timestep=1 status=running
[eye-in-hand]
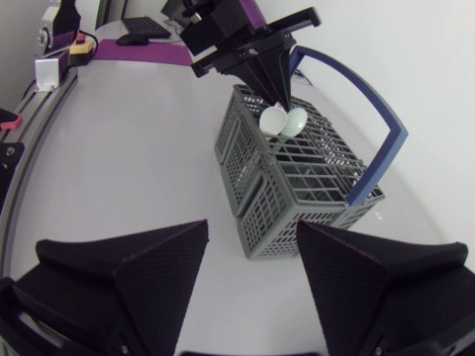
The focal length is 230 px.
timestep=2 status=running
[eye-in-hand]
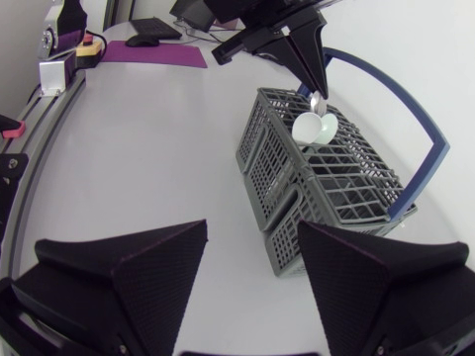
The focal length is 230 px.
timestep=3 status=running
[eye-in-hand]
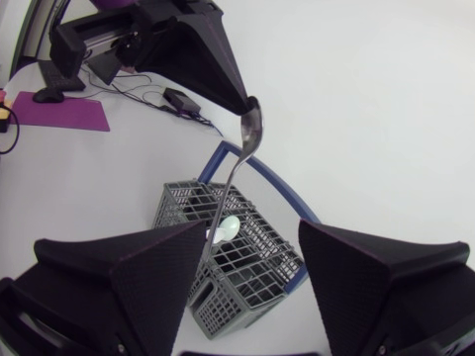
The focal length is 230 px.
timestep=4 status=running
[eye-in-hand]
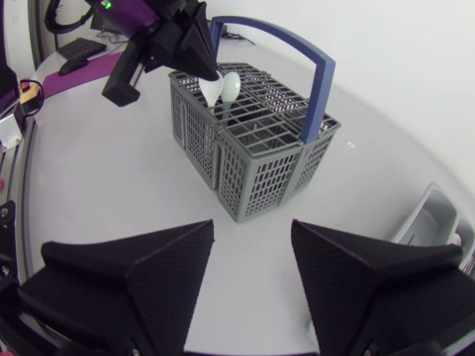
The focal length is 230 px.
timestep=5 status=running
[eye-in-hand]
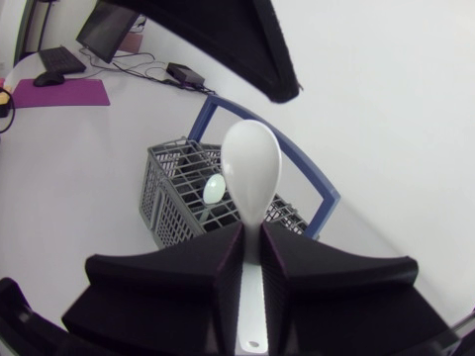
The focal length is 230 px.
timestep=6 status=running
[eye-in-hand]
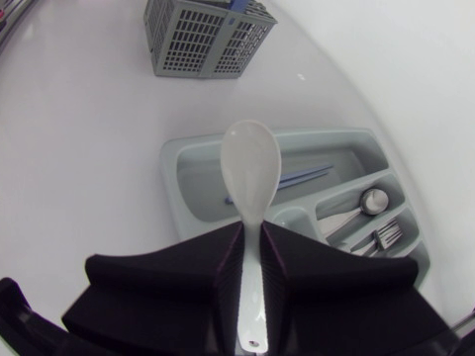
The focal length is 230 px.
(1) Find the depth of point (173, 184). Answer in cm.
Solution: Approximately 18.3cm.
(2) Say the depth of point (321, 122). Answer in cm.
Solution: Approximately 39.2cm.
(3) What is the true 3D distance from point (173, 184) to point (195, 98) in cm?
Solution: Approximately 15.2cm.
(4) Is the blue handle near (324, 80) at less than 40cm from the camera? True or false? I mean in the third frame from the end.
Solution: True.
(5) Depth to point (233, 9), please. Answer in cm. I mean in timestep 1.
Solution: Approximately 16.0cm.
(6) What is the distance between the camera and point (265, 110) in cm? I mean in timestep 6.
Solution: Approximately 33.8cm.
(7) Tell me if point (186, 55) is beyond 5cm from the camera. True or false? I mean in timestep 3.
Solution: True.
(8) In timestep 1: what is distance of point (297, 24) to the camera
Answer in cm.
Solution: Approximately 17.1cm.
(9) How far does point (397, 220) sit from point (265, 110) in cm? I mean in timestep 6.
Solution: Approximately 29.2cm.
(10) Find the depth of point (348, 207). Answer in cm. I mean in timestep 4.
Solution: Approximately 32.5cm.
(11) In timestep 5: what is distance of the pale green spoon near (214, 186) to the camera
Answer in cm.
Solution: Approximately 24.8cm.
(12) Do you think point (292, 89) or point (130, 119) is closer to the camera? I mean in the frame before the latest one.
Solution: Point (292, 89).
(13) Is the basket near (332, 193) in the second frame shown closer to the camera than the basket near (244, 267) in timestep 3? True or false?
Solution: True.
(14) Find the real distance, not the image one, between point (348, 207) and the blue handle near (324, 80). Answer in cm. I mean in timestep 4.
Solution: Approximately 22.4cm.
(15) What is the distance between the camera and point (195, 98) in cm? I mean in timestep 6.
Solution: Approximately 28.6cm.
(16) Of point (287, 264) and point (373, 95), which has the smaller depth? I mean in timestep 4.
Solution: Point (287, 264).
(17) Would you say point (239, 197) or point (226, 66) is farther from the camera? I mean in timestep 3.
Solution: Point (239, 197).
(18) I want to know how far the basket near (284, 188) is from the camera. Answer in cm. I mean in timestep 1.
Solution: Approximately 18.8cm.
